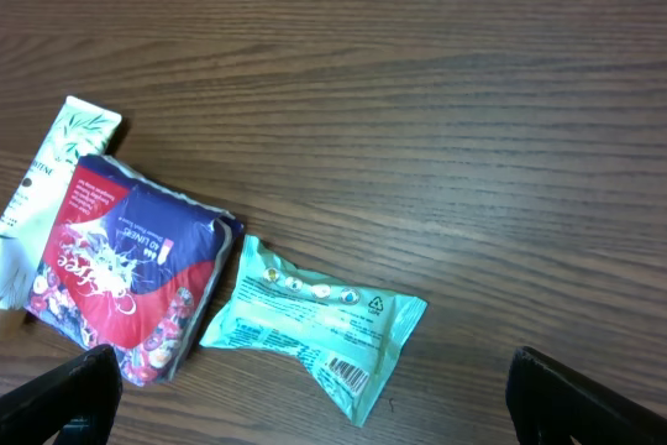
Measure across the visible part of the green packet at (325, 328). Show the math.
True span ≈ 11.5 cm
Opposite edges: (236, 283), (395, 365)
Span in pixels = √((395 - 236)² + (365 - 283)²) = 179 px
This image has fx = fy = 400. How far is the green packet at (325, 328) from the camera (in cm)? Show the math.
Depth = focal length × true span / span in pixels = 400 × 11.5 / 179 = 25.7 cm
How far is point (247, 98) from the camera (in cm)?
31.9
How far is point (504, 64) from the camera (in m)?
0.265
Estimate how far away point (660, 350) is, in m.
0.224
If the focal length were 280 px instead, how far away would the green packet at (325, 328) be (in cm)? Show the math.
Depth = focal length × true span / span in pixels = 280 × 11.5 / 179 = 18.0 cm
